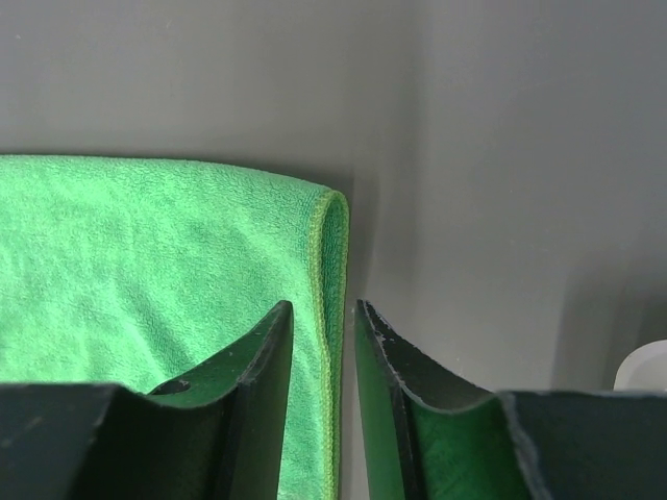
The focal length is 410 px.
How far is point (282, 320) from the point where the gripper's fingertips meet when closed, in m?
0.031

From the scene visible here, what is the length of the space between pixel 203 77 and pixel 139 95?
3.7 cm

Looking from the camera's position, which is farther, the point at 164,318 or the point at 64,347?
the point at 64,347

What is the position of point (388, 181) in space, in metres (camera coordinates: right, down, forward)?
(0.023, -0.031, 0.174)

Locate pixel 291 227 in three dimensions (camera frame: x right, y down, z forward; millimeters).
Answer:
(-18, -11, 175)

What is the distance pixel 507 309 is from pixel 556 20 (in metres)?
0.111

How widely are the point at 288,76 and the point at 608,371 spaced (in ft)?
0.600

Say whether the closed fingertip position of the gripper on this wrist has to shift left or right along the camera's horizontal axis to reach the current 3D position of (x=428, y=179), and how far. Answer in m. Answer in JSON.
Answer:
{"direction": "right", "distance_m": 0.043}

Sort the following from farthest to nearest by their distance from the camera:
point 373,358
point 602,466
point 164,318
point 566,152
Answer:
point 164,318, point 566,152, point 373,358, point 602,466

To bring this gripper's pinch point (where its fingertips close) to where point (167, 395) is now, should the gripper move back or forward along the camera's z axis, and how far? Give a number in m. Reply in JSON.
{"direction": "back", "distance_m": 0.082}

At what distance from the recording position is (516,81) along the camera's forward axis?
0.152 meters

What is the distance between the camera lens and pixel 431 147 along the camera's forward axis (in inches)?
6.53

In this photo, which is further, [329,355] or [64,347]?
[64,347]

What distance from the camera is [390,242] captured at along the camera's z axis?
7.07 inches

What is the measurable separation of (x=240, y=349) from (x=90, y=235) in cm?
16.7

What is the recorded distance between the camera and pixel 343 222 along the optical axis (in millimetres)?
178

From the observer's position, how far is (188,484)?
4.6 cm

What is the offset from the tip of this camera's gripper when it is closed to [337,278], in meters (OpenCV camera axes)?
(0.005, -0.009, 0.034)

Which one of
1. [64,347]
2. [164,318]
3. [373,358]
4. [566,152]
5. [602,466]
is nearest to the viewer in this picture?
[602,466]

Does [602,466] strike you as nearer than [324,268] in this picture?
Yes

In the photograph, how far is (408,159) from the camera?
0.557 ft

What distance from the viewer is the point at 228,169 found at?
0.186m

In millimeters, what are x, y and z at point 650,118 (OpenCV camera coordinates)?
(113, -48, 143)

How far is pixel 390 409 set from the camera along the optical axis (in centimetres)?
6.5

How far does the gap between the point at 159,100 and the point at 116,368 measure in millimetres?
154

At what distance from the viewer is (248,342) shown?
3.98 inches

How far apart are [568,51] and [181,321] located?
21.0 centimetres
